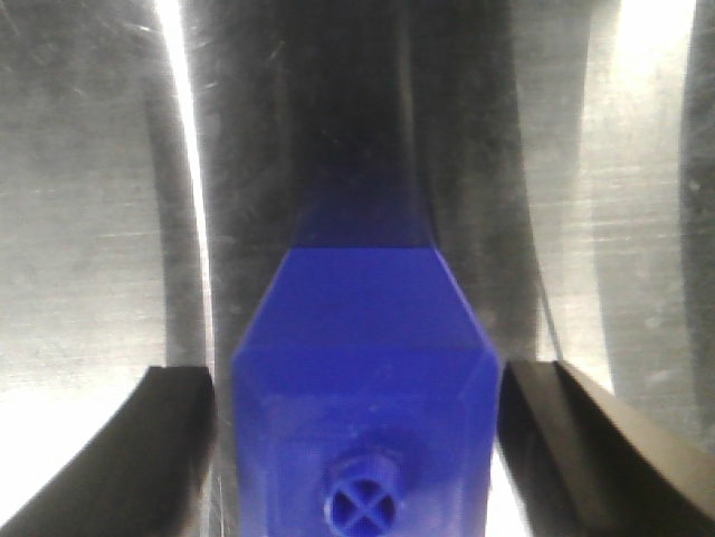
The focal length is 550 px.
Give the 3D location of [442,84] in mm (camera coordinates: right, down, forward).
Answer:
(24, -46, 154)

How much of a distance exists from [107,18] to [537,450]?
0.149 m

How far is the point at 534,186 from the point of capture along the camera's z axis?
16.0 cm

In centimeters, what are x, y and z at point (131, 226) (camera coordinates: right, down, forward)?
(-6.7, -0.7, 16.4)

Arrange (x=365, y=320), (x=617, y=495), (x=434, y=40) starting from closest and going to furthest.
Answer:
(x=617, y=495), (x=365, y=320), (x=434, y=40)

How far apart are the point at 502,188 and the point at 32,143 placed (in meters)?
0.134

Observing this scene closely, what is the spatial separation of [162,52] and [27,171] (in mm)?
53

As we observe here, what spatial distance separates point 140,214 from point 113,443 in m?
0.094

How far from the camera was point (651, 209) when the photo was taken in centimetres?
16.0

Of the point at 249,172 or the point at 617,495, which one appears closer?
the point at 617,495

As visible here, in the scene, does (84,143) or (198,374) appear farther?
(84,143)

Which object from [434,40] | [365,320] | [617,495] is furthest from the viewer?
[434,40]

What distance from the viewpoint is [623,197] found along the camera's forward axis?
160 millimetres

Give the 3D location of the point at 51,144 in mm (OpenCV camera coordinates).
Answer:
(-87, -30, 159)

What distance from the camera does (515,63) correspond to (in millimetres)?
153

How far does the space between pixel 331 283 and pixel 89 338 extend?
3.74 inches

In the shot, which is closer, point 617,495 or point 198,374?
point 617,495

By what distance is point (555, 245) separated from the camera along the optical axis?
0.164m

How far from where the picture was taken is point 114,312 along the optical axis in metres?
0.170

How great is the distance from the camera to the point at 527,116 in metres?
0.156

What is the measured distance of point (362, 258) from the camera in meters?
0.141

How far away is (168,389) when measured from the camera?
9.5 cm

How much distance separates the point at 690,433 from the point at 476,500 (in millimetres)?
124
